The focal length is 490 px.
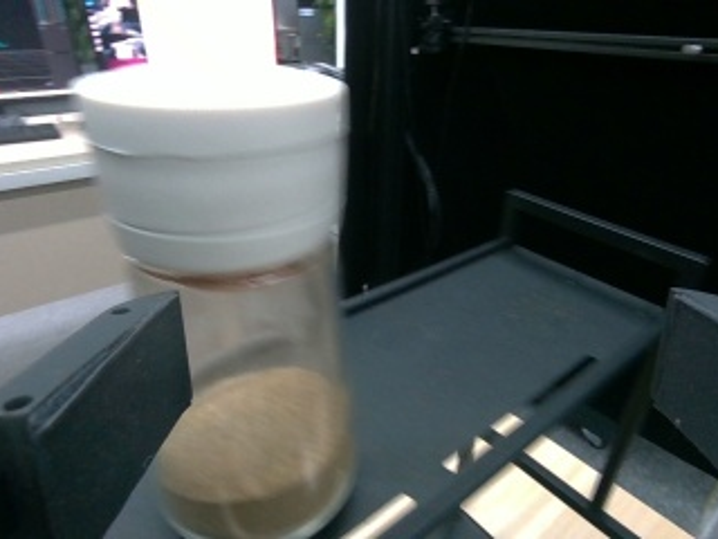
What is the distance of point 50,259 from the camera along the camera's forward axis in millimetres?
1381

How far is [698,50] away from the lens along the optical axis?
72.0 cm

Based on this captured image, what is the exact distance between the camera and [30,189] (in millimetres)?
1294

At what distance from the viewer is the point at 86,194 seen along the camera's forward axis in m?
1.389

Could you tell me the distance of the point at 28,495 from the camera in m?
0.058

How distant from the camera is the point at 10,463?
0.188 feet

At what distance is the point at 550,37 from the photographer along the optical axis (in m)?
0.901

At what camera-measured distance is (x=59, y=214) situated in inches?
53.53
